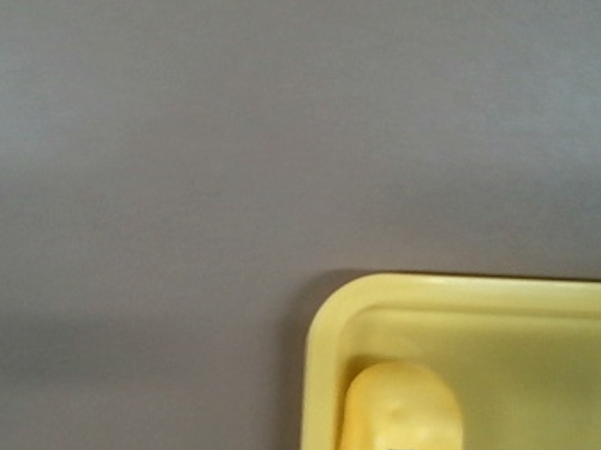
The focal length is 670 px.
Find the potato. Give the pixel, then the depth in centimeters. 403,423, 32 centimeters
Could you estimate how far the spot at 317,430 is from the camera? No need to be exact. 34 centimeters.
